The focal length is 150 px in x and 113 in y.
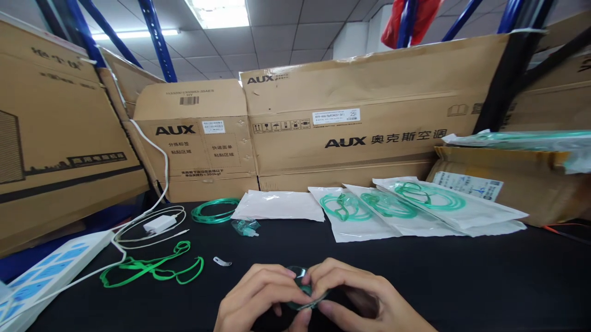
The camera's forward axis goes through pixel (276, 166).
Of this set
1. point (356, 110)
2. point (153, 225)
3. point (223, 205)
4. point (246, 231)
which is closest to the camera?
point (246, 231)

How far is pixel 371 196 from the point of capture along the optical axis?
0.460 metres

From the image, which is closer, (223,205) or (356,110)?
(356,110)

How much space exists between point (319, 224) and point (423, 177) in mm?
483

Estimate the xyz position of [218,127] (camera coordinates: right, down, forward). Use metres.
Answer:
(-0.182, -0.164, 0.457)

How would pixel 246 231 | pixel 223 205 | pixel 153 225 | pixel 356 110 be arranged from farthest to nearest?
pixel 223 205, pixel 356 110, pixel 153 225, pixel 246 231

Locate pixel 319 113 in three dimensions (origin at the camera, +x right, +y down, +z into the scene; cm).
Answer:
(13.2, -21.6, 44.5)

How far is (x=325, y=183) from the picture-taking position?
1.726 ft

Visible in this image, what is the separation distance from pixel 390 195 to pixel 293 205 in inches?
12.09

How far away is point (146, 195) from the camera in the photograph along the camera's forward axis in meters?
0.523

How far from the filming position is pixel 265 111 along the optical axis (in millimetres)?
458

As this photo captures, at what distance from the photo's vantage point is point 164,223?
15.37 inches

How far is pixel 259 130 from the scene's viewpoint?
1.543ft

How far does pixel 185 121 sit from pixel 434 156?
84.3 centimetres

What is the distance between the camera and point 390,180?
51.9 cm

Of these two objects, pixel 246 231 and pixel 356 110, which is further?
pixel 356 110

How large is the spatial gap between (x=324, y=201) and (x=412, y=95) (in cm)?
48.9

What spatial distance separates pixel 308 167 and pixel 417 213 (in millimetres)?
329

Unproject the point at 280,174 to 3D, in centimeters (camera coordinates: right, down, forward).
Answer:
(1.4, 3.4, 51.0)

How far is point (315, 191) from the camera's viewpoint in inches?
19.84

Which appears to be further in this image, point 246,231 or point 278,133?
point 278,133

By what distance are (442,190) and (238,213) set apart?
61.7cm

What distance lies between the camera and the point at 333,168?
0.504 metres
